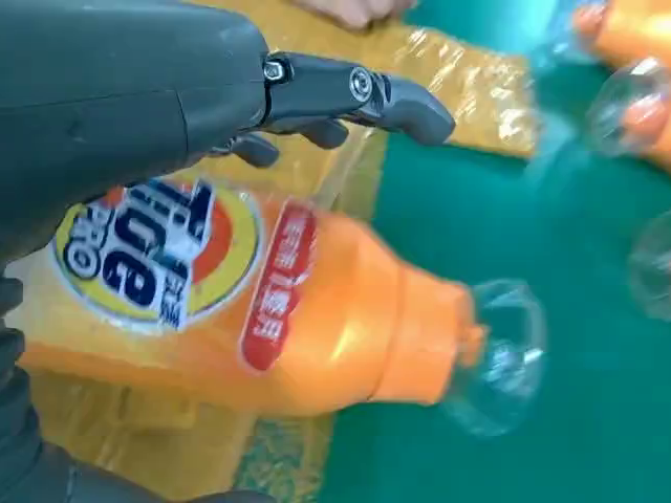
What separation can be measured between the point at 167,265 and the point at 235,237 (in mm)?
25

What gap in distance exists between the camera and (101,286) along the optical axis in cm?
15.0

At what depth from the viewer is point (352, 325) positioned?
151 mm

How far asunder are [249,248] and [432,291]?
68 mm

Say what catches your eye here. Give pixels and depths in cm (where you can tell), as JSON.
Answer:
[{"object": "yellow sheet", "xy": [468, 84]}, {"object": "orange detergent bottle", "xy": [320, 304], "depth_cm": 15.2}]

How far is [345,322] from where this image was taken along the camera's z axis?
0.151m

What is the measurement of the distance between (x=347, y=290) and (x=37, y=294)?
10.3cm

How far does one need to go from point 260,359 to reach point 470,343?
7.8cm

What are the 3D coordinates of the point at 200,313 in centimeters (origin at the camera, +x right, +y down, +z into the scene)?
(-4.5, 2.1, 15.1)

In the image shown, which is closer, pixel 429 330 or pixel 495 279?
pixel 429 330

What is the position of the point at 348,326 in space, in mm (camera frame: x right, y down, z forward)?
(4, 25, 151)

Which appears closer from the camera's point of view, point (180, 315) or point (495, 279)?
point (180, 315)

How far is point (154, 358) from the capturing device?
5.89 inches

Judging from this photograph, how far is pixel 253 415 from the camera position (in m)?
0.180

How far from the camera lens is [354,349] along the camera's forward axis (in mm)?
151

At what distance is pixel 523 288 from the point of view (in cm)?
24.2

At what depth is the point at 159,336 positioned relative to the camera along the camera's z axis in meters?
0.151

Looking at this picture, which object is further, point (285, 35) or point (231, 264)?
point (285, 35)
